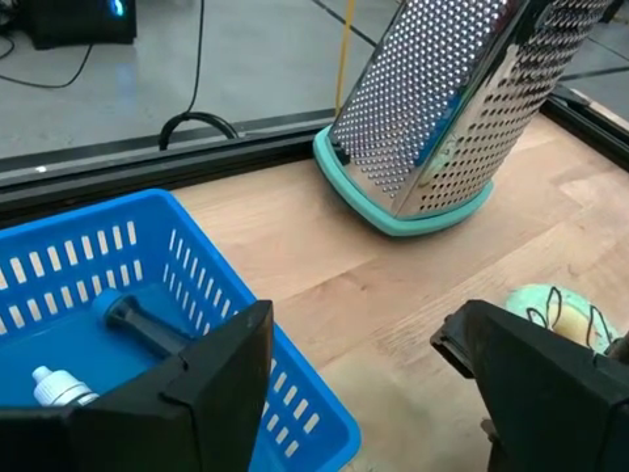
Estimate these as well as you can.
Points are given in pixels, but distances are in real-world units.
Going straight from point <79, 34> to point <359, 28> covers 1899 mm.
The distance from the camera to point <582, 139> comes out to 547 mm.
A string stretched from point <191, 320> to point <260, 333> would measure 147 mm.
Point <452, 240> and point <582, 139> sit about 347 mm from each other.
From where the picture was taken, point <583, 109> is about 582 mm away.
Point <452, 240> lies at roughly 337 mm from the camera.
